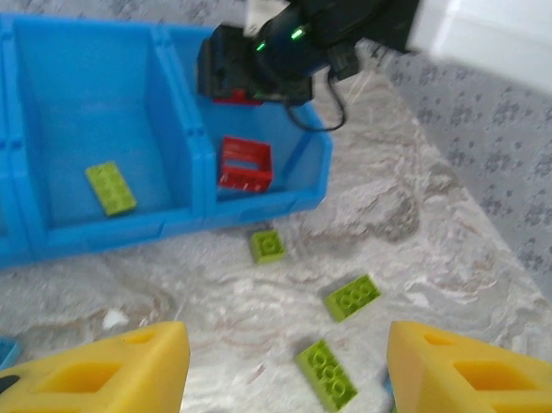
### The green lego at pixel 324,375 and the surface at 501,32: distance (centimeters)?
32.9 centimeters

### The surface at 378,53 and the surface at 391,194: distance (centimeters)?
41.6 centimeters

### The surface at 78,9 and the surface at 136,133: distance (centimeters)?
22.6 centimeters

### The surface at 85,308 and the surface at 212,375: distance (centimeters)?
13.7 centimeters

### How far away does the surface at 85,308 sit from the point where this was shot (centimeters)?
35.0 centimeters

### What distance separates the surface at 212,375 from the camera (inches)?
13.9 inches

